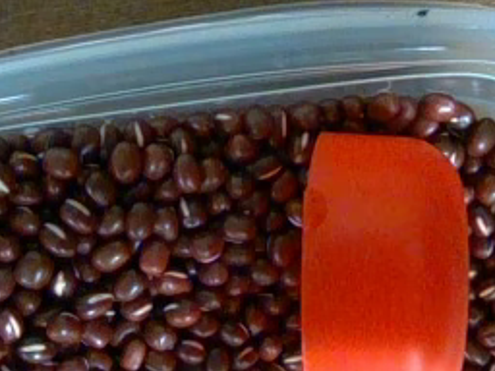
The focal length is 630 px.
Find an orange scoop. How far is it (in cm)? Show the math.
Pixel: (385, 234)
Edges: (304, 358), (461, 358)
Span in pixels = 461 - 304 = 157 px
Real span ~ 2.8 cm
Depth = focal length * real span / span in pixels = 630 * 2.8 / 157 = 11.2 cm
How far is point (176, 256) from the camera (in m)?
0.124
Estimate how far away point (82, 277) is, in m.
0.119
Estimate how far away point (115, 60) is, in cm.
9.8
